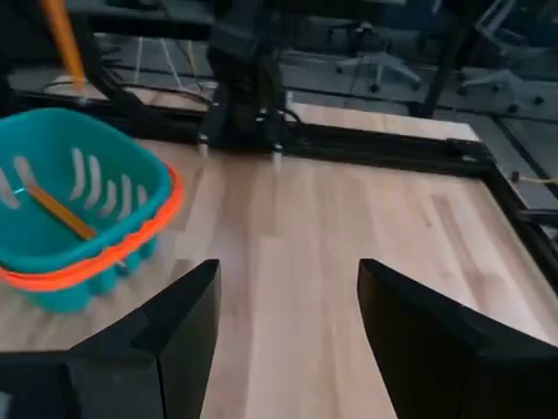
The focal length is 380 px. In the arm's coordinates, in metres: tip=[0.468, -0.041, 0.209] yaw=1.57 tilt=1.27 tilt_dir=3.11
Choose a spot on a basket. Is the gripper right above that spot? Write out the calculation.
Basket: pixel (54, 233)
Going straight down, the gripper lands: below the picture
Gap right in the picture ~ -0.202 m
Gap up in the picture ~ 0.217 m
Picture right, in the arm's axes = (cos(yaw), sin(yaw)) = (cos(1.57), sin(1.57)) = (0.001, 1.000)
Picture up, in the arm's axes = (-sin(yaw), cos(yaw)) = (-1.000, 0.001)
Move = gap right * picture right + gap up * picture up = -0.202 * (0.001, 1.000) + 0.217 * (-1.000, 0.001) = (-0.217, -0.202) m
New position = tip + move = (0.468, -0.041) + (-0.217, -0.202) = (0.251, -0.243) m
Distance to move = sqrt((-0.217)**2 + (-0.202)**2) = 0.296 m
Lined up (within 0.02 m)? 0.296 >= 0.02, so no
